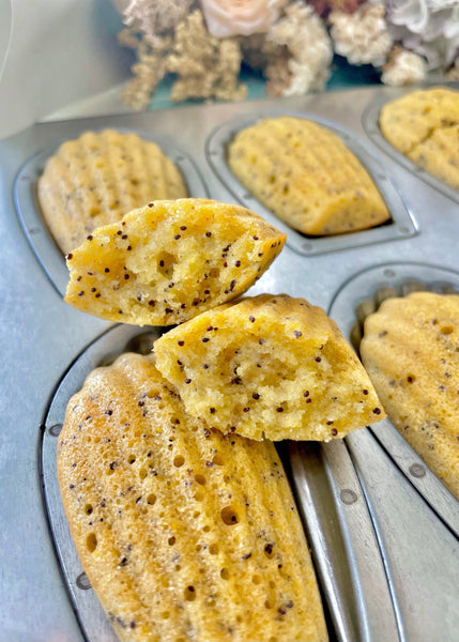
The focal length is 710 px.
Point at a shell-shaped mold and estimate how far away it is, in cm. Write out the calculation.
Position in the image: (309, 182)
Edges: (213, 133), (414, 233)
Size in pixels = √((414 - 213)² + (233 - 133)²) = 225 px
True size ≈ 6.6 cm
Distance from the camera = focal length × true size / size in pixels = 710 × 6.6 / 225 = 20.8 cm
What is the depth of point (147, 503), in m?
0.139
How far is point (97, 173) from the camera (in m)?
0.199
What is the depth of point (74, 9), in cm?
20.5
